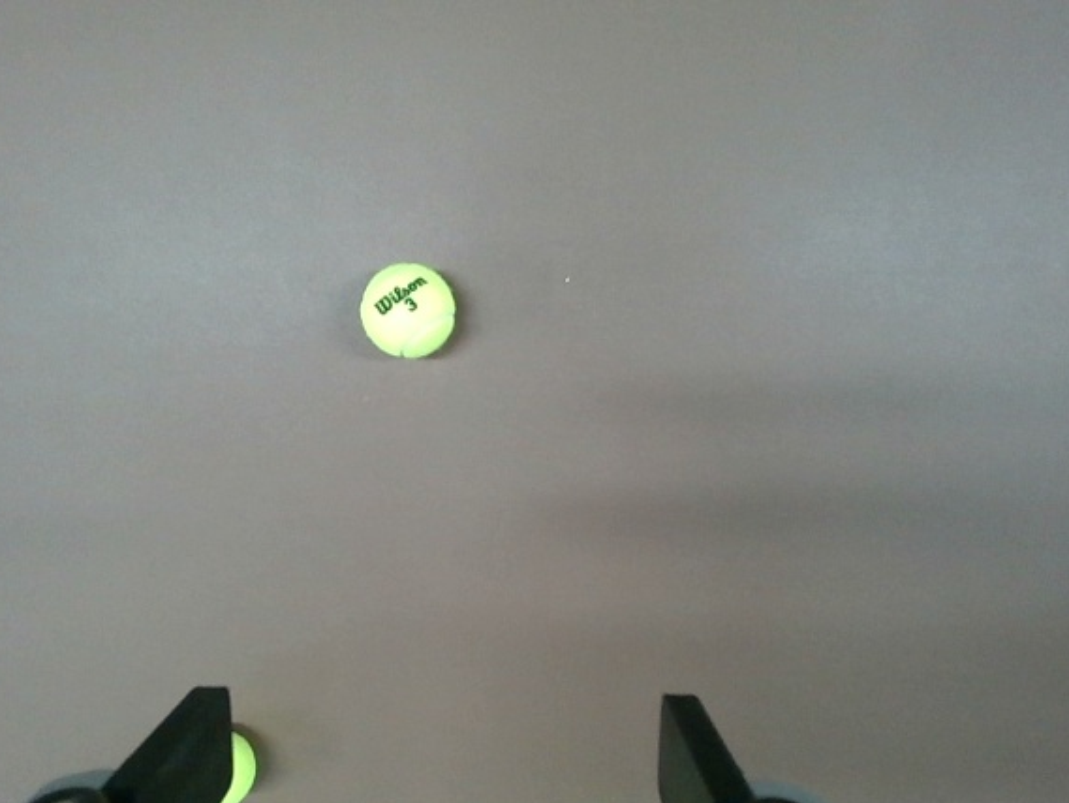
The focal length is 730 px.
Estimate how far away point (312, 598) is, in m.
0.621
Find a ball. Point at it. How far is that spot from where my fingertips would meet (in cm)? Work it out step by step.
Where the fingertips would meet: at (446, 734), depth ≈ 16.4 cm
Ball: at (408, 309), depth ≈ 51.4 cm
Ahead = object depth - fingertip depth = 51.4 - 16.4 = 35.0 cm
Right of the fingertips ≈ -4.9 cm
Down from the fingertips ≈ -16.8 cm
Total distance = √(ahead² + right² + down²) = √(35.0² + (-4.9)² + (-16.8)²) = 39.1 cm
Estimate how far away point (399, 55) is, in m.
0.540
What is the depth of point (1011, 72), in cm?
53.3
